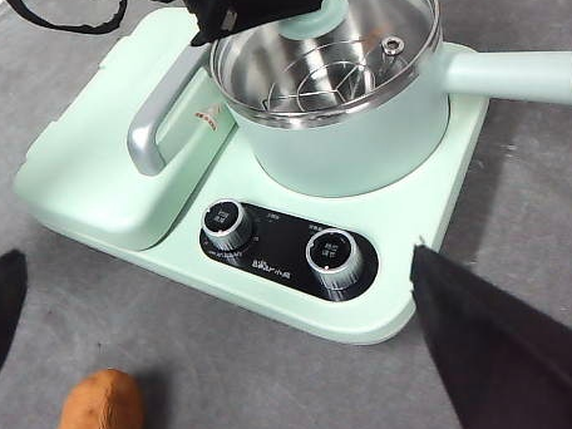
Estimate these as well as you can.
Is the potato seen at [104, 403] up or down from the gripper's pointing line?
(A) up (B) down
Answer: (B)
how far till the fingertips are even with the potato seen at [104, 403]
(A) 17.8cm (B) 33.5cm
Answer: (A)
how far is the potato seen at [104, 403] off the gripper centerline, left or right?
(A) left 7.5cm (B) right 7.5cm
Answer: (A)
